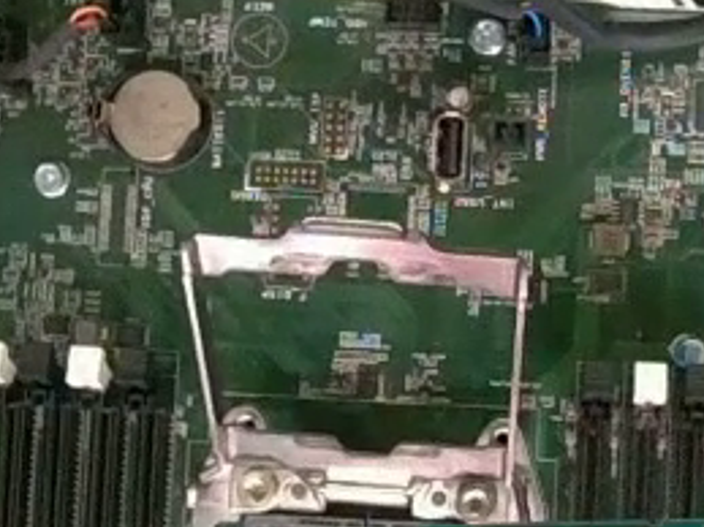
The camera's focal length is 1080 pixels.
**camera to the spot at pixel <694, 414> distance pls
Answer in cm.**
21.1 centimetres.

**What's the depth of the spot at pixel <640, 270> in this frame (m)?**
0.228 metres.

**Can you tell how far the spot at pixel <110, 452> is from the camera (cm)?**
24.0 centimetres.

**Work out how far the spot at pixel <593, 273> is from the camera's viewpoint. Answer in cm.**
22.9 centimetres.

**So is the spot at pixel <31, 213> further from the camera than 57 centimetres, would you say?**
No.

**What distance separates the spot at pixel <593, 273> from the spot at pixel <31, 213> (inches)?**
4.9 inches.

